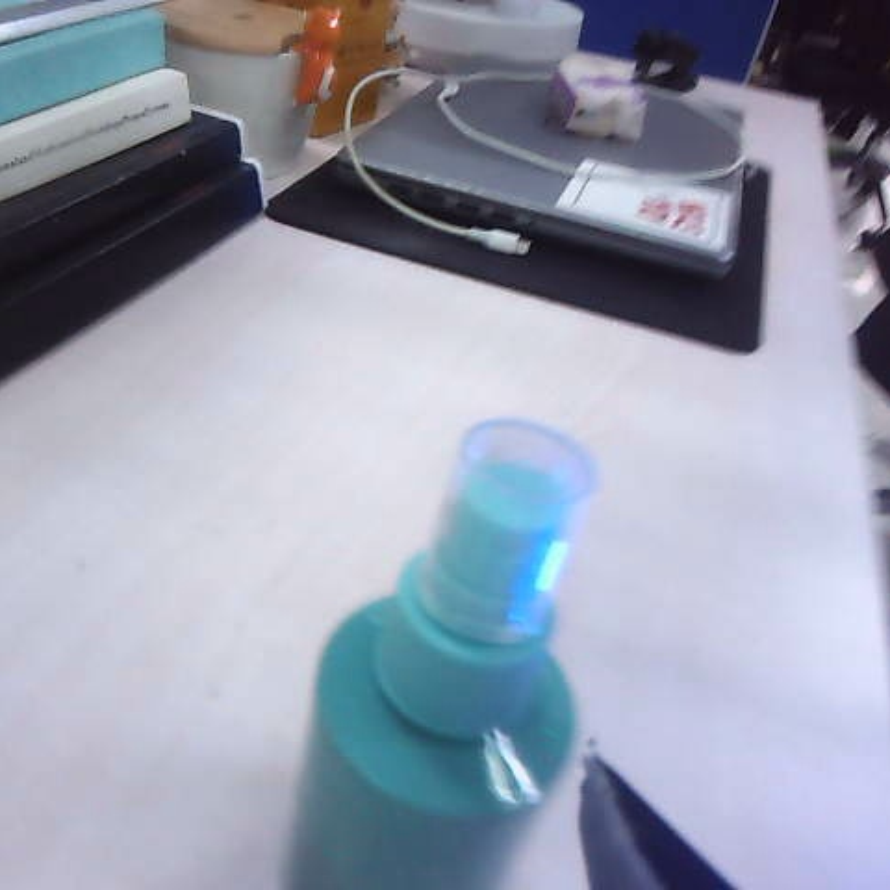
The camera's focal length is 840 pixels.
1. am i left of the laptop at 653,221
yes
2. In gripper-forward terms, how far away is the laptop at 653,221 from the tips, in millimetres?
about 376 mm
